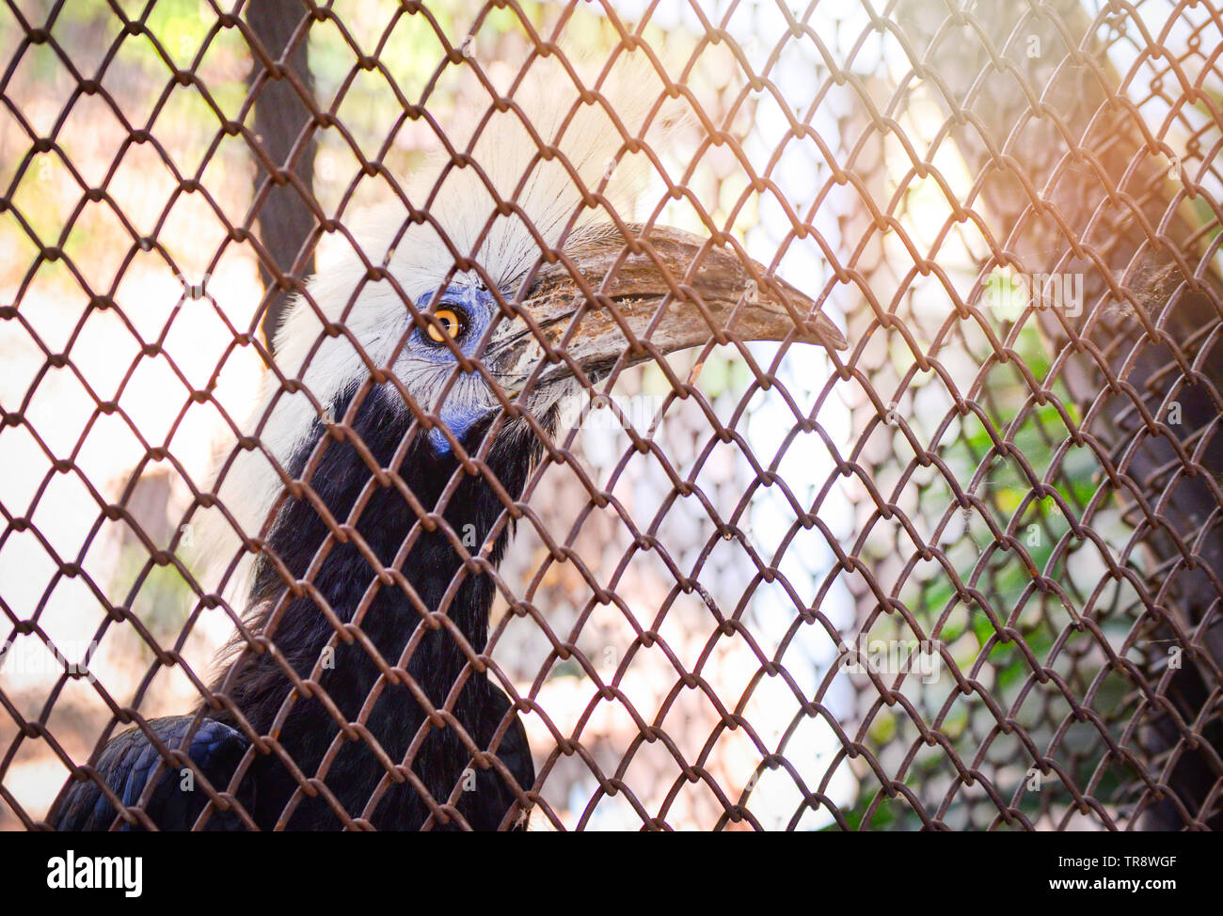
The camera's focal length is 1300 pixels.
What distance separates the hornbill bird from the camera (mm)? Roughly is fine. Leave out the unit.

599

